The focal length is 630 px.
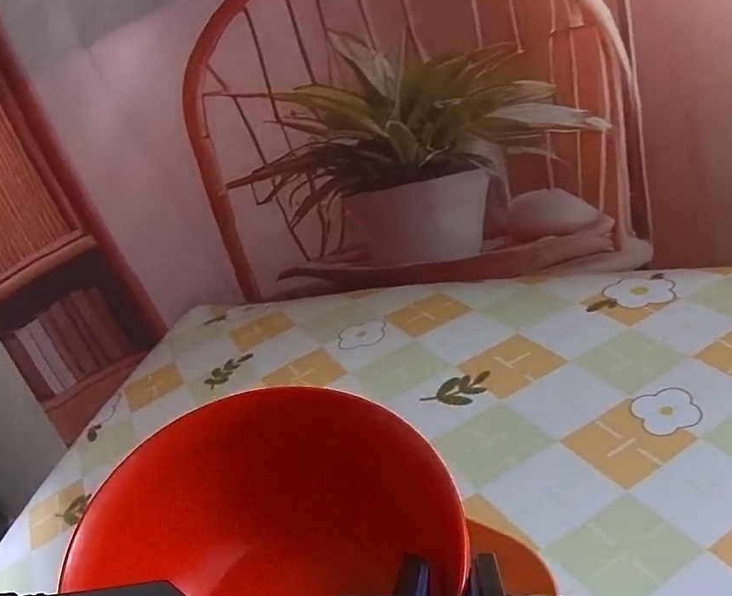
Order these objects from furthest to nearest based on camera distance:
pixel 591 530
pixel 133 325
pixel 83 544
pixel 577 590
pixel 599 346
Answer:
1. pixel 133 325
2. pixel 599 346
3. pixel 591 530
4. pixel 577 590
5. pixel 83 544

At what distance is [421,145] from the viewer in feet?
1.939

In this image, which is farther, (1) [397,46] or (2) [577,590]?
(1) [397,46]

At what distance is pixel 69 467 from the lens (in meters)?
0.492

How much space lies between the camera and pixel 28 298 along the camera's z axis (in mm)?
702

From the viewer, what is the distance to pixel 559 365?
16.10 inches

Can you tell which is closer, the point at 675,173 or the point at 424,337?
the point at 424,337

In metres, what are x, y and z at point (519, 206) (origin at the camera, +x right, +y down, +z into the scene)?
(0.145, -0.091, 0.608)

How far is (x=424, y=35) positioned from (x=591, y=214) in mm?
234

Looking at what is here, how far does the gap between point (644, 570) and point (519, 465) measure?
0.101 m

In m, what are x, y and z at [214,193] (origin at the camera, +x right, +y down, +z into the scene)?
(-0.153, -0.108, 0.636)

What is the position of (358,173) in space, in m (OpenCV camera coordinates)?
(-0.009, -0.120, 0.616)

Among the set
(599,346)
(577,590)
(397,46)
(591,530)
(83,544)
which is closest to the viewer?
(83,544)

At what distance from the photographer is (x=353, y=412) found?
169mm

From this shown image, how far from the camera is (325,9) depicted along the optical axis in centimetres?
52.1

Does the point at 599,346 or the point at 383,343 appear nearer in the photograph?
the point at 599,346

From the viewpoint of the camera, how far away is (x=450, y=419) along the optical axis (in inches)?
15.54

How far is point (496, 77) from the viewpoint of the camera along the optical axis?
0.542 meters

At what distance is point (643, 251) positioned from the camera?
60.0 centimetres

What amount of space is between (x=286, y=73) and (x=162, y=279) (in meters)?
0.277

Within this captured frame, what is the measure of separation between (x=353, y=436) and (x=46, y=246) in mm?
632

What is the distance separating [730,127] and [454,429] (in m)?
0.394
